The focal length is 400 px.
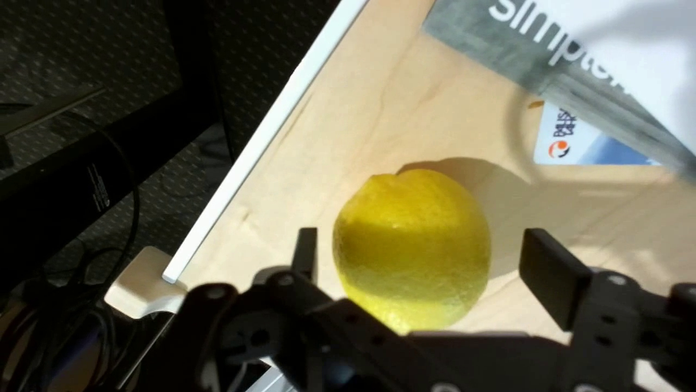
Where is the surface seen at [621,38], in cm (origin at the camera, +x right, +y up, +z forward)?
(10.5, 6.2, 15.4)

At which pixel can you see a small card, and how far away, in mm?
(587,138), 179 mm

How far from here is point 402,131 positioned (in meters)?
0.186

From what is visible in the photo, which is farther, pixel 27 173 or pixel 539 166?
pixel 27 173

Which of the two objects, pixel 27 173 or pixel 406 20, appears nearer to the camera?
pixel 406 20

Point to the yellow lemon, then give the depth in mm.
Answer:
[408,245], 153 mm

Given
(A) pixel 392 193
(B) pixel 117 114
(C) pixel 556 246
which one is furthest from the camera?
(B) pixel 117 114

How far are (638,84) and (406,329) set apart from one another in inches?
5.37

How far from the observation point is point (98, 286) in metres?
0.433

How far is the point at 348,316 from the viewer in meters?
0.093

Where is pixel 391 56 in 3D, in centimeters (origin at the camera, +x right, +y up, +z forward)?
(1.8, 6.0, 17.0)

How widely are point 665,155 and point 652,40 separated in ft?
0.175

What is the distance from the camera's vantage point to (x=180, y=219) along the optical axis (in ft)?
3.617

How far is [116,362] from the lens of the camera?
0.420 m

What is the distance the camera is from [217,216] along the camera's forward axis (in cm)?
21.7

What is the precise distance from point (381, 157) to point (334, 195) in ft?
0.106

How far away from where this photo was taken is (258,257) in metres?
0.229

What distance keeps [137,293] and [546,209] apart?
0.227 meters

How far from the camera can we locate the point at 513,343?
0.307 ft
